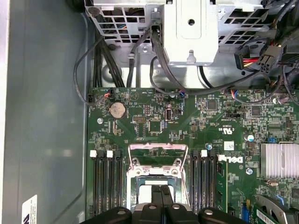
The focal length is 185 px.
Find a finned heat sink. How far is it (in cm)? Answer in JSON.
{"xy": [279, 161], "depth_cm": 22.9}
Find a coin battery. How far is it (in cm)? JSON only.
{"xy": [116, 110], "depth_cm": 23.8}
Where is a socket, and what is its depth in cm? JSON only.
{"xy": [156, 174], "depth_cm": 23.4}
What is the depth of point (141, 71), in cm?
26.0
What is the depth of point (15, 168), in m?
0.116
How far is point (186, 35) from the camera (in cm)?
16.3
